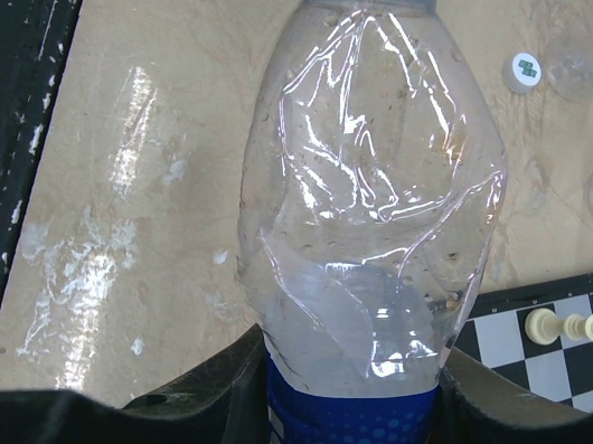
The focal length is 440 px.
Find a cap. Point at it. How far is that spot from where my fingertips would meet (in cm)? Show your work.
Where the fingertips would meet: pixel (344, 319), depth ≈ 14.9 cm
Cap: pixel (523, 68), depth ≈ 35.5 cm
Ahead = object depth − fingertip depth = 35.5 − 14.9 = 20.6 cm
Right of the fingertips ≈ 14.3 cm
Down from the fingertips ≈ -17.8 cm
Distance = √(ahead² + right² + down²) = √(20.6² + 14.3² + (-17.8)²) = 30.8 cm
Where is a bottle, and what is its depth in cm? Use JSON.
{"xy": [374, 186], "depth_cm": 7.3}
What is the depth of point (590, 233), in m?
0.373
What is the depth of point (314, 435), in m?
0.084
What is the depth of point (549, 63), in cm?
37.4
